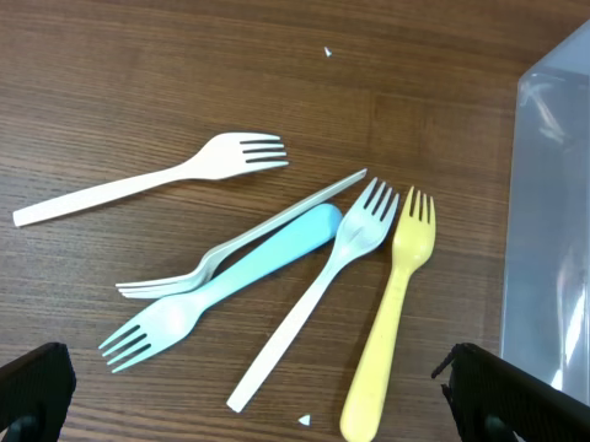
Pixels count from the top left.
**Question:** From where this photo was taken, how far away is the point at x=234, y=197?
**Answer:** 249 millimeters.

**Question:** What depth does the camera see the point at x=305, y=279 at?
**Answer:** 245 millimeters.

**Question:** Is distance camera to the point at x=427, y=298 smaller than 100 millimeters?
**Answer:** No.

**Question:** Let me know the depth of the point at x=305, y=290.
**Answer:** 244 millimeters.

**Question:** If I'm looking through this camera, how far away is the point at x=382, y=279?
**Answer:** 254 millimeters.

